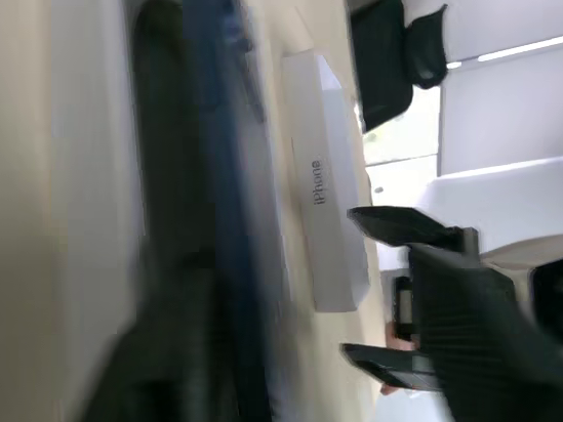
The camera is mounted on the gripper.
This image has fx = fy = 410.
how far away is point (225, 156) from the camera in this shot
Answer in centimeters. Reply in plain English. The distance from the camera to point (225, 156) is 8.5 centimeters.
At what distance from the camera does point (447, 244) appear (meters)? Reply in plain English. Point (447, 244) has a depth from the camera of 0.218 meters.
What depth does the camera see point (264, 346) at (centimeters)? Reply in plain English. In camera coordinates, point (264, 346) has a depth of 7.7 centimeters.
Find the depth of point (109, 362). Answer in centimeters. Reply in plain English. Relative to the camera, point (109, 362) sits at a depth of 6.6 centimeters.
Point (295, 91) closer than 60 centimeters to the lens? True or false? True.
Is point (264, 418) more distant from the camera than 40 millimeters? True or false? True.
